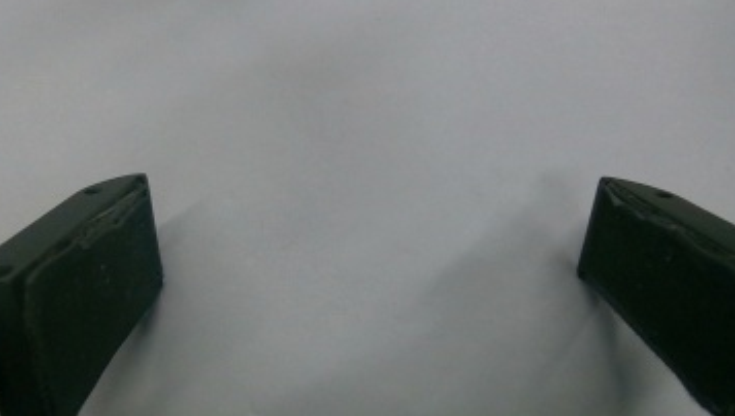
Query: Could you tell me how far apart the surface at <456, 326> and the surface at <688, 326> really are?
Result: 0.041 meters.
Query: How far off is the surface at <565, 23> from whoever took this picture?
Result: 0.132 meters.
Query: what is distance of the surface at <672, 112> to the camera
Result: 0.122 meters.
